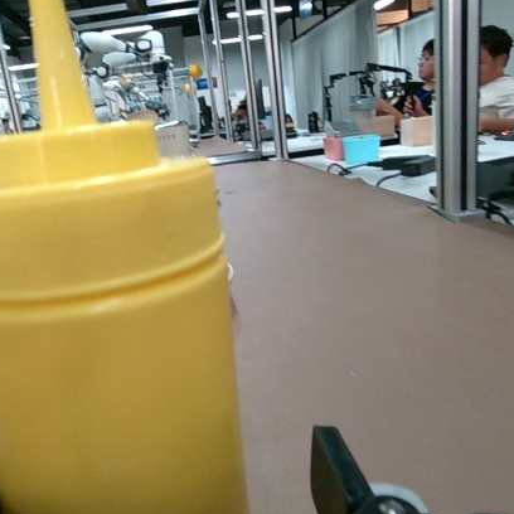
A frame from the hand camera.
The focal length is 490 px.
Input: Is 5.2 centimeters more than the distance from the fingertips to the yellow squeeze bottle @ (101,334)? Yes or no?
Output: No.
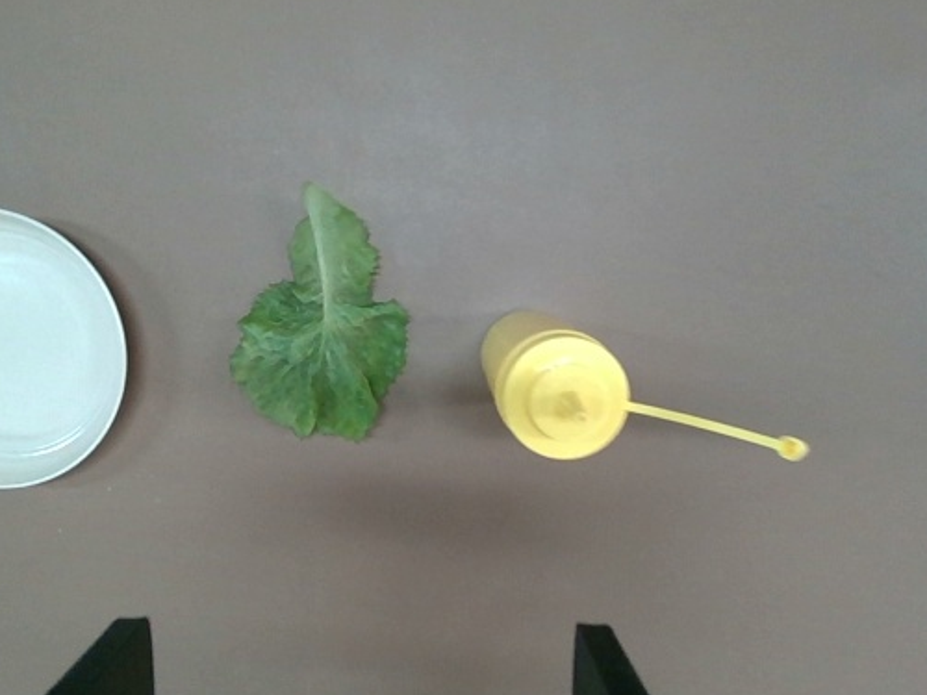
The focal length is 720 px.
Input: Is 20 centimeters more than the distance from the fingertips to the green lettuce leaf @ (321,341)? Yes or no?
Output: No.
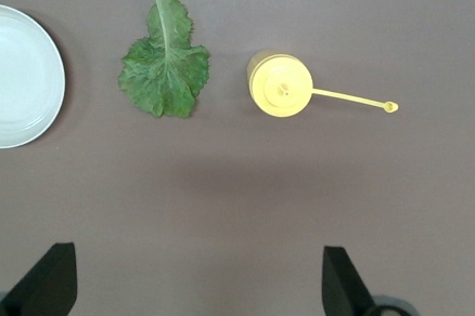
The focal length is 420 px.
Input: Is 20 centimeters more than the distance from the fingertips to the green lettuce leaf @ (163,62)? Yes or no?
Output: No.
